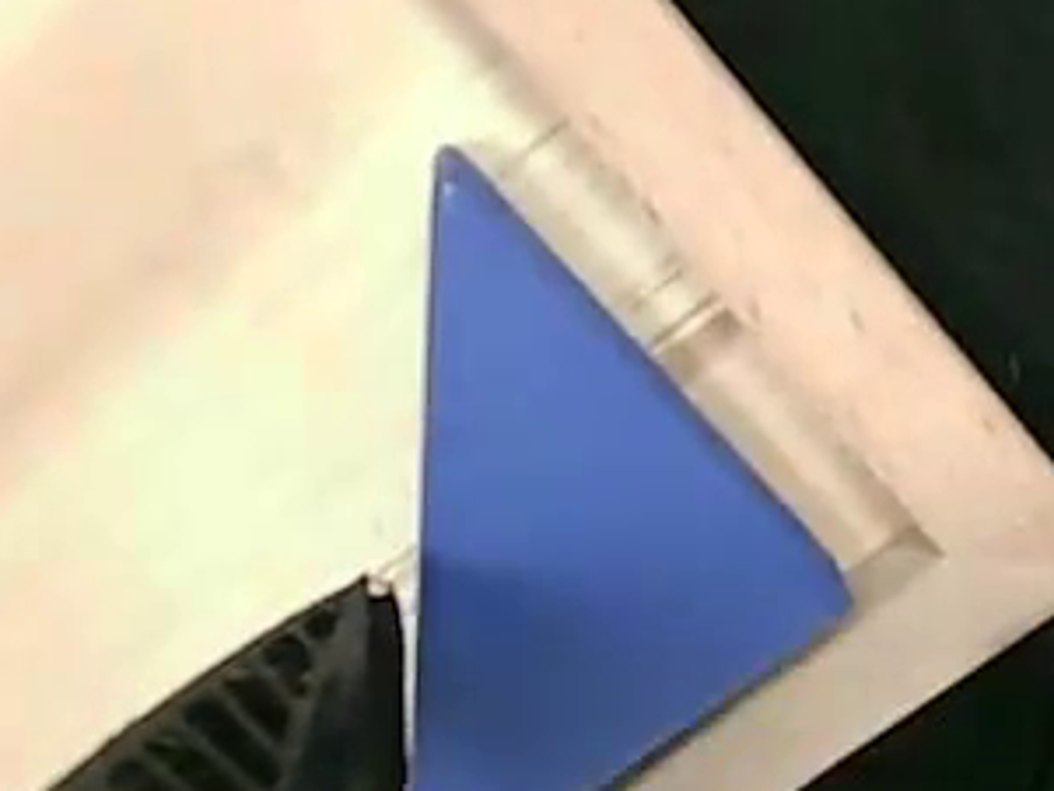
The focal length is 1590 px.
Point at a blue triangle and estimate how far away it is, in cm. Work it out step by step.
Position in the image: (618, 579)
Opposite edges: (421, 528), (816, 543)
Span in the image = √((816 − 421)² + (543 − 528)²) = 395 px
Physical span ≈ 3.5 cm
Distance from the camera = focal length × physical span ÷ span in the image = 1590 × 3.5 ÷ 395 = 14.1 cm
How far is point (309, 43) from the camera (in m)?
0.130
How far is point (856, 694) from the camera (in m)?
0.147
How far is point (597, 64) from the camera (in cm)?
12.7
